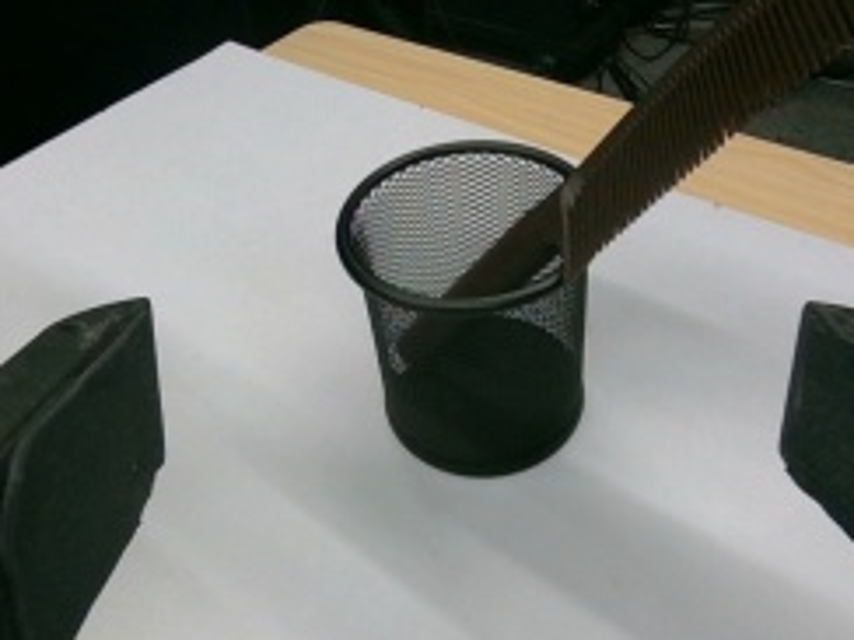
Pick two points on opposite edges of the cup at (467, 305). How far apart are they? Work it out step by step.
Real size ≈ 12.6 cm
Endpoints: (444, 144), (491, 473)
Apparent size = √((491 - 444)² + (473 - 144)²) = 332 px
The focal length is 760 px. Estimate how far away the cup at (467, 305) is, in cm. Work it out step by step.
Distance = focal length · real size / apparent size = 760 · 12.6 / 332 = 28.8 cm
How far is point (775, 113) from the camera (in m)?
1.53
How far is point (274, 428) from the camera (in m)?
0.33
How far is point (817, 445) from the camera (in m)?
0.09
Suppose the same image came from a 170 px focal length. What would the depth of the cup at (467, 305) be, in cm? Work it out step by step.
Distance = focal length · real size / apparent size = 170 · 12.6 / 332 = 6.5 cm
